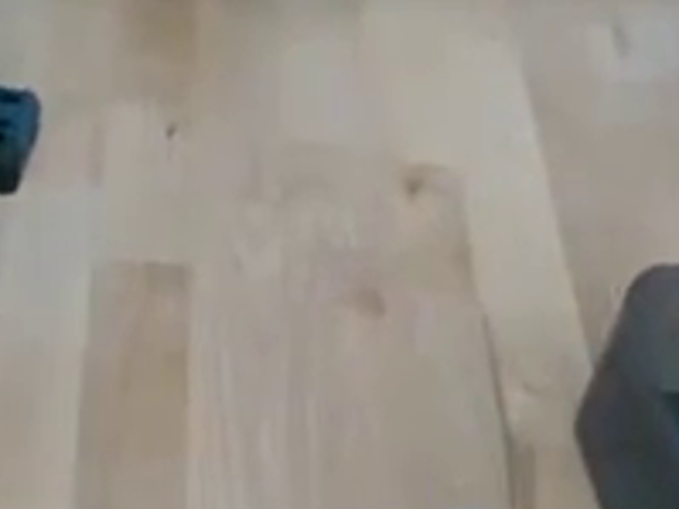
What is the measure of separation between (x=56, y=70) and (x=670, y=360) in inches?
13.69

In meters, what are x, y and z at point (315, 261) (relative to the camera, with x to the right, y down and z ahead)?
(-0.014, 0.004, 0.554)

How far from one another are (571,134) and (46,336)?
0.31m

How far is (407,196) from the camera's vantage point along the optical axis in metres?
0.59

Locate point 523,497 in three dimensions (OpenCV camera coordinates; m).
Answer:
(0.076, 0.104, 0.488)

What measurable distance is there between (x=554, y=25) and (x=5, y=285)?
1.225ft

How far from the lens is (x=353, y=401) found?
50.4 cm

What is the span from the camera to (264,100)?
62.4cm

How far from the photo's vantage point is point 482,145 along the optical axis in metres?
0.63

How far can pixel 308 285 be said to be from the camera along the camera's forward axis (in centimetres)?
54.3

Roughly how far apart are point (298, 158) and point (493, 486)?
20.6 centimetres

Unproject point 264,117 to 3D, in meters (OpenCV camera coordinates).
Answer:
(-0.043, -0.073, 0.614)

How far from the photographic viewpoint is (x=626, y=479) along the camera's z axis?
1.543ft

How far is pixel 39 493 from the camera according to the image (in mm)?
442

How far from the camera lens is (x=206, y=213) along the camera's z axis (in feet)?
1.84

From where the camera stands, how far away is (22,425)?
462mm

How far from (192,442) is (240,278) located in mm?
96

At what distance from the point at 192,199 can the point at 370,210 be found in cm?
9.0
